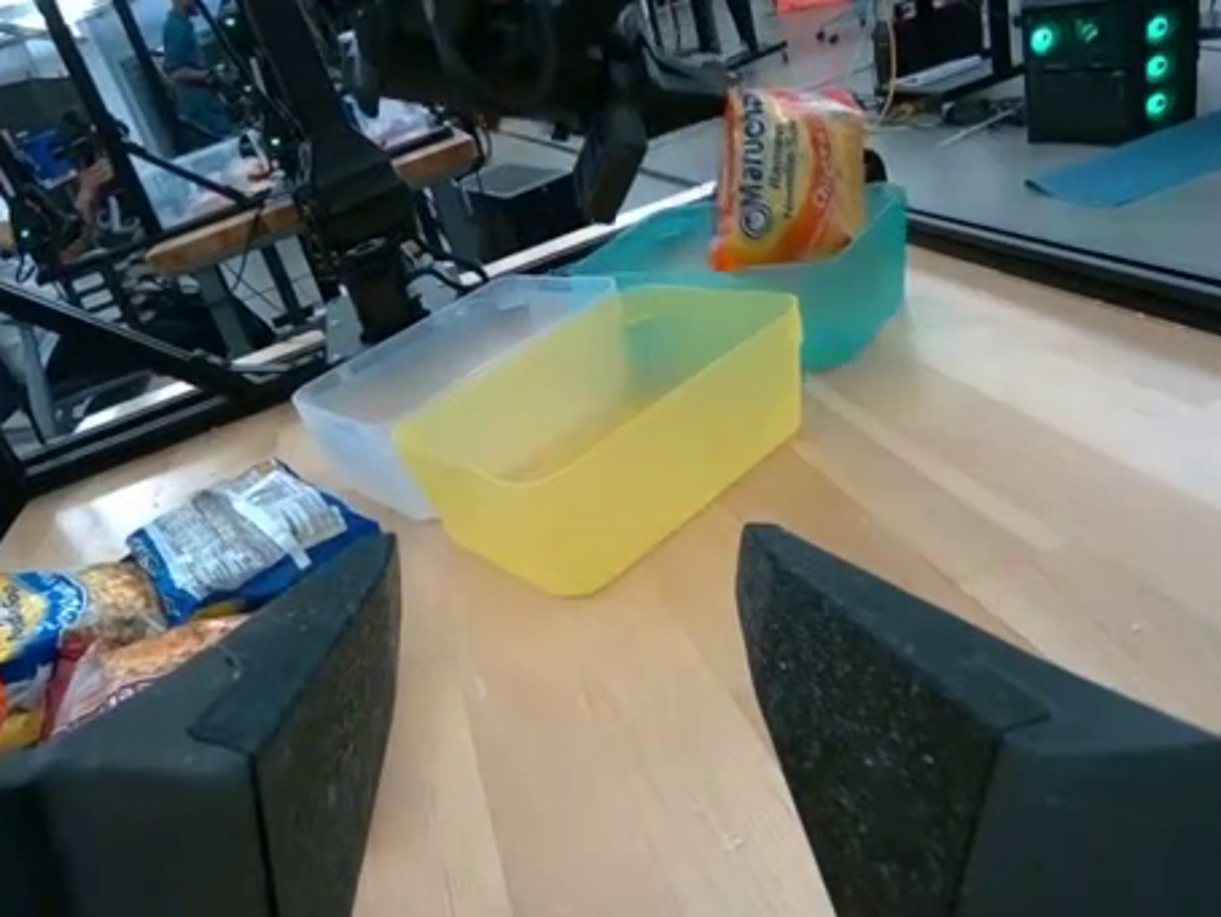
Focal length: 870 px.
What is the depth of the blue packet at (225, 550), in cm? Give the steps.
Actual span ≈ 10.1 cm
Opposite edges: (157, 592), (324, 492)
Span in the image = √((324 - 157)² + (592 - 492)²) = 195 px
Depth = focal length × actual span / span in the image = 870 × 10.1 / 195 = 45.1 cm
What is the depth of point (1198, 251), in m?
2.200
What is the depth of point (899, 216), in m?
0.501
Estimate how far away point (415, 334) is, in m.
0.598
